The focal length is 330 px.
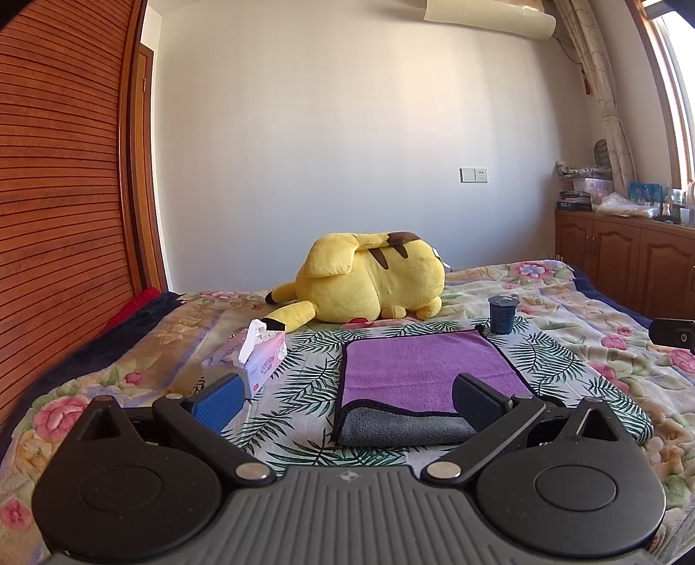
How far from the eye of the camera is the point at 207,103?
1.54 metres

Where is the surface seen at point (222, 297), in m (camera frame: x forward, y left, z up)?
(1.006, 0.424, 0.013)

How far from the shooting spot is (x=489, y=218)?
5.764 feet

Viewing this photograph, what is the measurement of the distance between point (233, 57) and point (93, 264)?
1.61m

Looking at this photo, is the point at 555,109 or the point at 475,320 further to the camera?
the point at 555,109

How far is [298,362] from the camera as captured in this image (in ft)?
1.90

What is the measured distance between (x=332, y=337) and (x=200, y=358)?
287 mm

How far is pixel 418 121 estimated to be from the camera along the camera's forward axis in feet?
5.26

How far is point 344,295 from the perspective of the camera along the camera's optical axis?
0.77 metres

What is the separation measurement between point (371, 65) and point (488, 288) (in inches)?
57.38

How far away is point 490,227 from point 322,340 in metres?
1.51

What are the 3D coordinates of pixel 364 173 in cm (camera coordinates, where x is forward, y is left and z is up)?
(169.5, -7.2, 70.6)

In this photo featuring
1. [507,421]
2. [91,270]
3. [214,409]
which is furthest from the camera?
[91,270]

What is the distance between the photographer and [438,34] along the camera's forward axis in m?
1.42

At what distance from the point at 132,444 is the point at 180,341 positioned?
69.7cm

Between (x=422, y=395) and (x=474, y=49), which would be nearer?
(x=422, y=395)

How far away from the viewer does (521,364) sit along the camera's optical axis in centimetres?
49.4

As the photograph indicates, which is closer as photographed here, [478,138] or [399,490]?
[399,490]

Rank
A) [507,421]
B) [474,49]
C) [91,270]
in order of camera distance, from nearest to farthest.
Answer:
[507,421]
[91,270]
[474,49]

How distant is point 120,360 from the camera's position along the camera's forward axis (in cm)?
54.1

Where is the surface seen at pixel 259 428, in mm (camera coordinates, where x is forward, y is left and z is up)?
(392, 121, -168)

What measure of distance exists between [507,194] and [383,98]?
91.7 cm

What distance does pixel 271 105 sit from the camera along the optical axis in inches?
61.65
